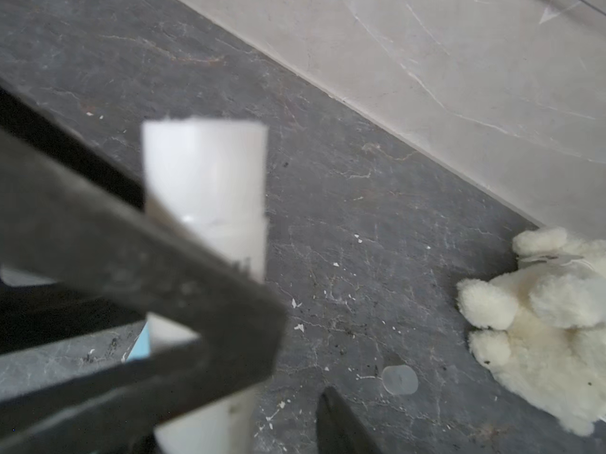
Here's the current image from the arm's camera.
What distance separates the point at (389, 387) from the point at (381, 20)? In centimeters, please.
44.7 cm or so.
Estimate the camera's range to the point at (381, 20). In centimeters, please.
The depth is 47.2 cm.
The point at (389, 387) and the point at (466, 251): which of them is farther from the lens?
The point at (466, 251) is further.
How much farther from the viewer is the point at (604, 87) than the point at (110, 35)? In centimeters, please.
The gap is 6.2 cm.
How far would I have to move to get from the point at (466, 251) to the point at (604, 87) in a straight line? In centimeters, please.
roughly 24.1 cm
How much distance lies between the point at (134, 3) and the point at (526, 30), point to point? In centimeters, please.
~54.0 cm
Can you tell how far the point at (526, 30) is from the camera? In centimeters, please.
Depth: 44.5 cm.
